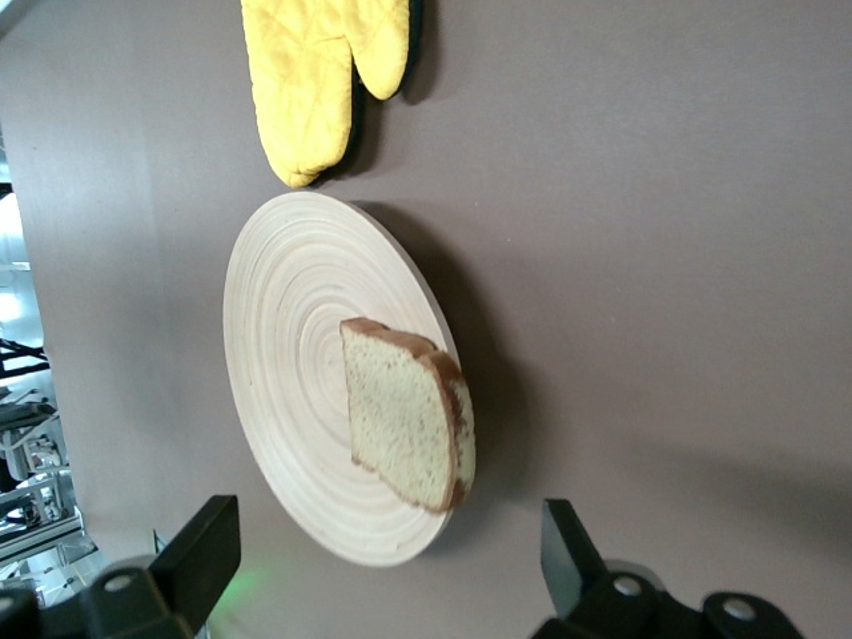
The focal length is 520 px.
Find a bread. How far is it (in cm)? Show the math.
Position in the image: (409, 396)
Edge pixels: (402, 331), (419, 505)
Span in pixels = √((419 − 402)² + (505 − 331)²) = 175 px
Physical span ≈ 11.1 cm
Depth = focal length × physical span ÷ span in pixels = 520 × 11.1 ÷ 175 = 33.0 cm
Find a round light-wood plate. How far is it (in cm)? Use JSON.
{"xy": [314, 265], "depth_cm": 42.0}
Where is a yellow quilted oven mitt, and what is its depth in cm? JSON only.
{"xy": [302, 43], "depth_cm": 36.1}
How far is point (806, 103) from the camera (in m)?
0.211
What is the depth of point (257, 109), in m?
0.416
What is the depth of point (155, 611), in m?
0.096
